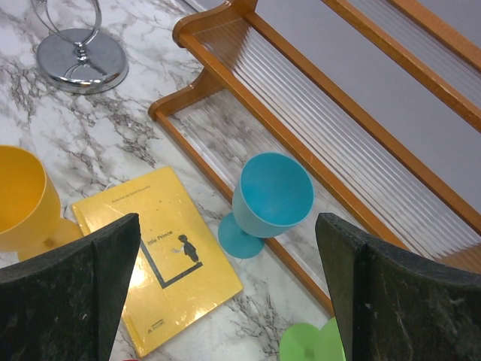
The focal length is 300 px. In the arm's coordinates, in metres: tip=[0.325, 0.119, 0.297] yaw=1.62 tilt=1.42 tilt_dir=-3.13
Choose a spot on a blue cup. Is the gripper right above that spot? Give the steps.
Blue cup: pixel (273, 198)
Where the gripper would land: (181, 302)
Offset right in the picture ≈ 0.094 m
Offset up in the picture ≈ 0.108 m
Picture right, in the arm's axes = (cos(yaw), sin(yaw)) = (cos(1.62), sin(1.62)) = (-0.049, 0.999)
Picture up, in the arm's axes = (-sin(yaw), cos(yaw)) = (-0.999, -0.049)
Move = offset right × picture right + offset up × picture up = 0.094 × (-0.049, 0.999) + 0.108 × (-0.999, -0.049) = (-0.112, 0.089) m
Goal = tip + move = (0.325, 0.119) + (-0.112, 0.089) = (0.213, 0.208) m
Length of the move = √((-0.112)² + 0.089²) = 0.143 m
Lined up (within 0.02 m)? 0.143 ≥ 0.02, so no
